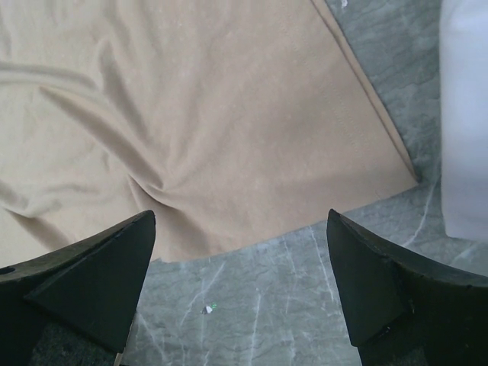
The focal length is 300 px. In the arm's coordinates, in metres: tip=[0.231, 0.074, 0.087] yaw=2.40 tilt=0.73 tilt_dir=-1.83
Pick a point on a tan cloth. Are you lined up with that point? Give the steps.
Tan cloth: pixel (229, 117)
Spot straight below the gripper: (285, 183)
Error right in the image ≈ -0.044 m
Error up in the image ≈ 0.047 m
Image right, in the arm's axes = (cos(yaw), sin(yaw)) = (cos(2.40), sin(2.40)) = (-0.737, 0.675)
Image up, in the arm's axes = (-sin(yaw), cos(yaw)) = (-0.675, -0.737)
Move = error right × image right + error up × image up = -0.044 × (-0.737, 0.675) + 0.047 × (-0.675, -0.737) = (0.001, -0.064) m
New position = tip + move = (0.231, 0.074) + (0.001, -0.064) = (0.232, 0.010) m
Distance to move = √(0.001² + (-0.064)²) = 0.064 m
Lined up (within 0.02 m)? 0.064 ≥ 0.02, so no
